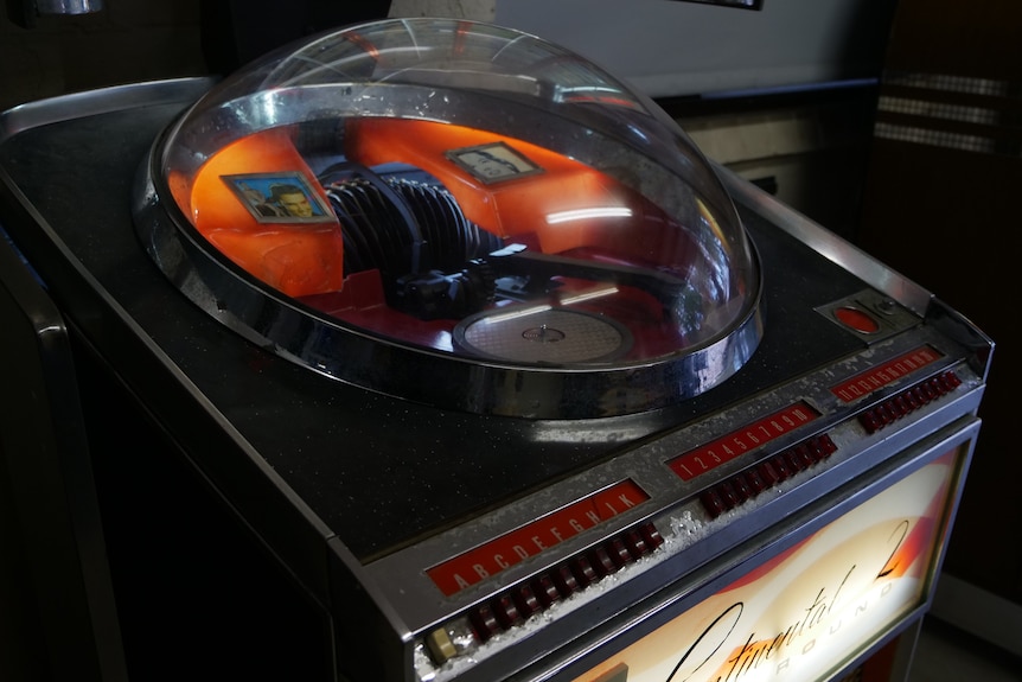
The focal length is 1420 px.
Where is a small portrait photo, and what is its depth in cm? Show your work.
Location: (280, 197)
Edge pixels: (221, 177), (332, 212)
Span in the image = sqrt((332 - 221)^2 + (212 - 177)^2) = 116 px
True span: about 11.3 cm
Distance = focal length * true span / span in the image = 1420 * 11.3 / 116 = 138.3 cm
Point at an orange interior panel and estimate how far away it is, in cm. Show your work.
Location: (502, 195)
Edge pixels: (345, 128), (632, 235)
Span in the image = sqrt((632 - 345)^2 + (235 - 128)^2) = 306 px
True span: about 31.6 cm
Distance = focal length * true span / span in the image = 1420 * 31.6 / 306 = 146.6 cm
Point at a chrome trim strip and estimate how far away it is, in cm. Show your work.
Location: (828, 243)
Edge pixels: (714, 167), (927, 307)
Span in the image = sqrt((927 - 714)^2 + (307 - 167)^2) = 255 px
True span: about 27.7 cm
Distance = focal length * true span / span in the image = 1420 * 27.7 / 255 = 154.3 cm
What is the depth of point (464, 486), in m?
1.127
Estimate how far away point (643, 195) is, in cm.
150.0
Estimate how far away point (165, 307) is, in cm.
124.3
